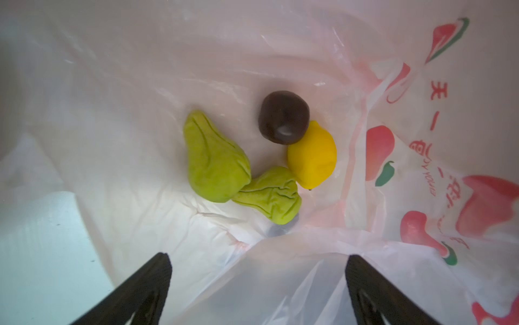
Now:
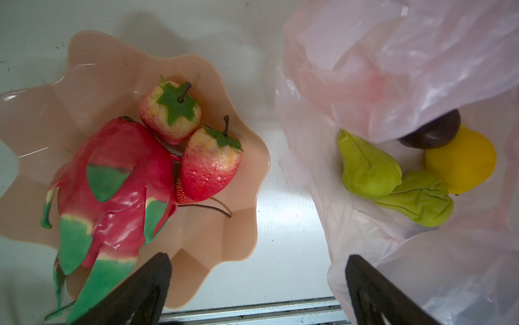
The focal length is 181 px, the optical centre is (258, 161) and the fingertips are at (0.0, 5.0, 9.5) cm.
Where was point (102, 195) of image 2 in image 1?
out of view
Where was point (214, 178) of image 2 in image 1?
out of view
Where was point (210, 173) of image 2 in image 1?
out of view
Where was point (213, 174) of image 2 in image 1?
out of view
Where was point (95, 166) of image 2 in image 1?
out of view
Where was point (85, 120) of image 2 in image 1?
out of view
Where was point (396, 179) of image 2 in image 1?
[238, 179]
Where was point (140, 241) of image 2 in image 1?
out of view
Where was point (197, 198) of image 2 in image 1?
out of view
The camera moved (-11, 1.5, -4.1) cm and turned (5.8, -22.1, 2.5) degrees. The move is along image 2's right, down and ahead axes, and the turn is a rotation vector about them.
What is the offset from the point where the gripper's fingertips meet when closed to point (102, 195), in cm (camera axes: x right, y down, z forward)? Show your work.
In image 1: out of view, so can't triangulate
Depth ≈ 12.6 cm
Right of the camera ≈ -10.9 cm
Down from the camera ≈ 2.2 cm
Offset = (right, down, depth) − fingertips = (-10.9, 2.2, 12.6) − (0.0, 5.0, 9.5) = (-10.9, -2.8, 3.1) cm
If I closed now, would that point be between the fingertips? no
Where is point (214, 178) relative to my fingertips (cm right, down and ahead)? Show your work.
In image 1: out of view, so can't triangulate
Depth ≈ 17.3 cm
Right of the camera = (x − centre x) × depth ÷ focal length = (214 − 258) × 17.3 ÷ 181 = -4.2 cm
Down from the camera = (y − centre y) × depth ÷ focal length = (178 − 161) × 17.3 ÷ 181 = 1.6 cm
Offset = (right, down, depth) − fingertips = (-4.2, 1.6, 17.3) − (0.0, 5.0, 9.5) = (-4.2, -3.4, 7.8) cm
If I closed now, would that point be between the fingertips? no
